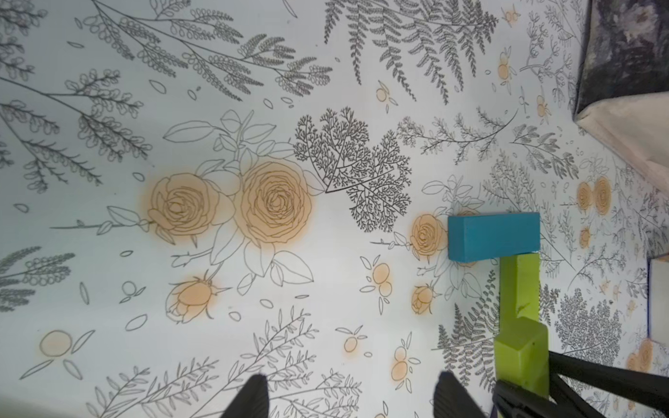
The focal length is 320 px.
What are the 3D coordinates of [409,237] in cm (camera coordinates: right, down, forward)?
(4.9, 1.7, 20.8)

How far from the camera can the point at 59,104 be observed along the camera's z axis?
125 mm

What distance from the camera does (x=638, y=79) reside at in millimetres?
285

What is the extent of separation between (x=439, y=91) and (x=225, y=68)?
0.460 feet

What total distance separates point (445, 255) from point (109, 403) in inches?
7.66

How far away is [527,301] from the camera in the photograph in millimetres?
246

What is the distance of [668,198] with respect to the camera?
0.426m

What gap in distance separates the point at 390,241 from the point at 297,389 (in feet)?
0.304

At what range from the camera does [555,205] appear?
0.958 feet

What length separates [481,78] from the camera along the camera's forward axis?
0.240 m

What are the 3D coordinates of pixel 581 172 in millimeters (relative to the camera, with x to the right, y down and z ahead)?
(244, -34, 313)

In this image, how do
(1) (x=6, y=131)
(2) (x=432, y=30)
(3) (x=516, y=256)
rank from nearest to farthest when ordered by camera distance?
(1) (x=6, y=131) < (2) (x=432, y=30) < (3) (x=516, y=256)

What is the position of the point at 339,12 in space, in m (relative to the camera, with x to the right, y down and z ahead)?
(0.003, -0.104, 0.182)

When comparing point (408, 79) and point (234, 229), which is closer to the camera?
point (234, 229)

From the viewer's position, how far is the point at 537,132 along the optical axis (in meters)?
0.276

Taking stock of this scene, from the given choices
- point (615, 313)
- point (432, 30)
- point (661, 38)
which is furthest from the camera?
point (615, 313)

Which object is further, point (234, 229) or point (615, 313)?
point (615, 313)

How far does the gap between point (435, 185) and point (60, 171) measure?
0.196m

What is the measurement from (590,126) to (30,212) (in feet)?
1.366

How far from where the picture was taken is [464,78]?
0.759 ft

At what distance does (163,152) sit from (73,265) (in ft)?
0.171

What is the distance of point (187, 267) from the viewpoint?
147 mm

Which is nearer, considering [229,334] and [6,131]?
[6,131]
